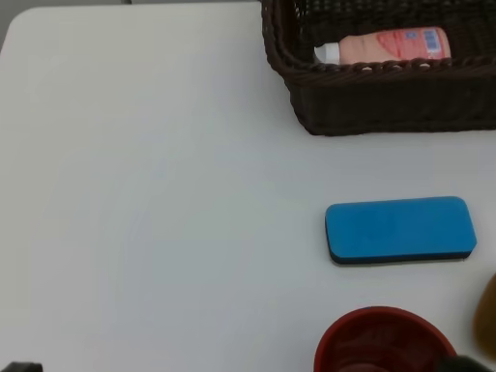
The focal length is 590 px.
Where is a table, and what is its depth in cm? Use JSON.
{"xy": [149, 243], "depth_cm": 48.5}
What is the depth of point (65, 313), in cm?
45.9
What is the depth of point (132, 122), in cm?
55.0
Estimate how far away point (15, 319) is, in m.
0.460
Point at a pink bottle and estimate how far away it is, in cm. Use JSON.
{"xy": [390, 45], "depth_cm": 51.8}
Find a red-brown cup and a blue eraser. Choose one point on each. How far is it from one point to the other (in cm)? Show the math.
Red-brown cup: pixel (375, 371), depth ≈ 41.6 cm
Blue eraser: pixel (399, 231), depth ≈ 45.8 cm
Gap in the image plane ≈ 10.3 cm
Depth gap = 45.8 − 41.6 = 4.2 cm
Total distance = √(gap in the image plane² + depth gap²) = √(10.3² + 4.2²) = 11.1 cm
